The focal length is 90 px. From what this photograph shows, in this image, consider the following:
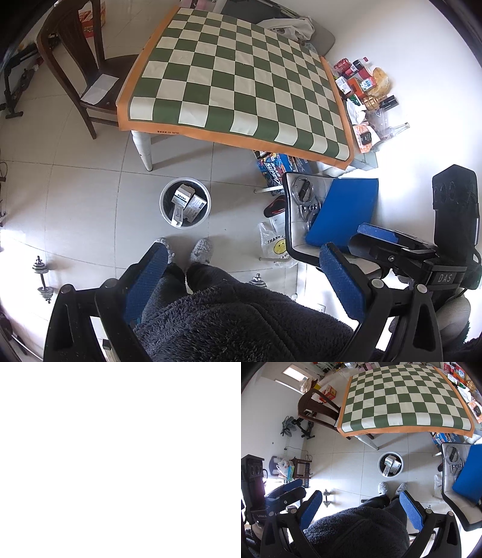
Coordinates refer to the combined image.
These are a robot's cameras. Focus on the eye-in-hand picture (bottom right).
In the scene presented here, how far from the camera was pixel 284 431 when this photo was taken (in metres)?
1.34

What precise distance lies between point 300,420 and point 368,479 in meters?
2.00

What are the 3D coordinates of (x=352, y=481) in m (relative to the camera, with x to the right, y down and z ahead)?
(-0.112, 0.235, 1.326)

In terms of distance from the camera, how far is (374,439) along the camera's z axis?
1238 mm

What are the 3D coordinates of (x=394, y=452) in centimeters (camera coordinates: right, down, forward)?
(32.3, -11.2, 84.1)

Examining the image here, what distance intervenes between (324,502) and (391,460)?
1266 mm

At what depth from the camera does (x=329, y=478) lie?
1.54 m

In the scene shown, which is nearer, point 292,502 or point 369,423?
point 292,502

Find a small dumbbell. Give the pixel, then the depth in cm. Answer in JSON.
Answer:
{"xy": [326, 503], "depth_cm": 141.1}

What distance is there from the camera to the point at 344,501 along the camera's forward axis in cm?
135.8

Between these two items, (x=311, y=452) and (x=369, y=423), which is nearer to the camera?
(x=369, y=423)

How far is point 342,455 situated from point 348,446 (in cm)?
16.8

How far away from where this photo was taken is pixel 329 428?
169.4 cm

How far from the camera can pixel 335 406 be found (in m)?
1.02

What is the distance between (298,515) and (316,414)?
2.78 m

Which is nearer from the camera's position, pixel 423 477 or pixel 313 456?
pixel 423 477

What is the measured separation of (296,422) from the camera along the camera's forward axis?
156.9 centimetres

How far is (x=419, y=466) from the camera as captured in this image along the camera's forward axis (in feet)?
3.07
